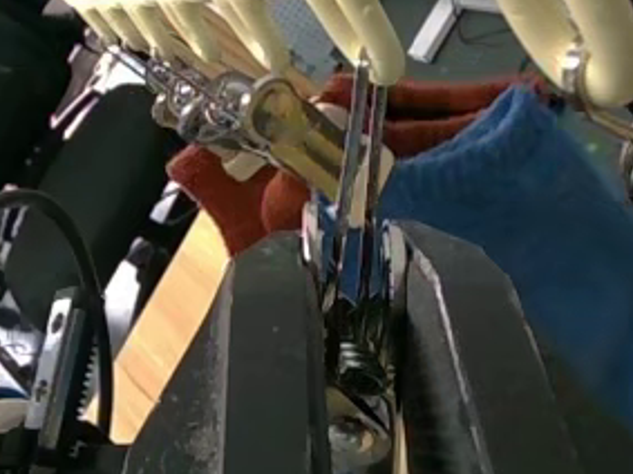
The range from the camera to the spot at (3, 412) is 25 centimeters.
Measured from the camera, the spot at (443, 209) is 23 centimeters away.
From the spot at (611, 21) to the spot at (443, 209) it is 14 centimeters.
The Euclidean distance from the spot at (379, 378) to the spot at (350, 300) measures 1 centimeter.
In this image, the depth of the spot at (379, 378) is roughly 9 centimeters.
Between the spot at (197, 249) and the spot at (506, 332), the one lying at greater depth is the spot at (197, 249).
The spot at (611, 21) has a depth from the camera of 8 centimeters.
The actual distance between the spot at (197, 249) and the spot at (3, 412) is close to 47 centimeters.
